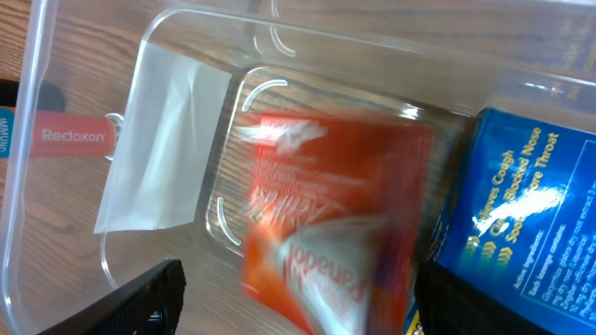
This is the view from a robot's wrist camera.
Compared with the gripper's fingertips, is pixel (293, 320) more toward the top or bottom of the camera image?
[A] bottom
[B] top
A

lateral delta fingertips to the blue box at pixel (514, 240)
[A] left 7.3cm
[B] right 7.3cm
B

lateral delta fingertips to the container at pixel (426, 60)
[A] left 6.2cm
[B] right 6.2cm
B

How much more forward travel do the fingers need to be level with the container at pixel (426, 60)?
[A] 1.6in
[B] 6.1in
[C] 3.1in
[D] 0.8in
C

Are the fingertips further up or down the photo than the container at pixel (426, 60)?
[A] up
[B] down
B

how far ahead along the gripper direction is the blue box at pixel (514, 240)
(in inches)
0.3in

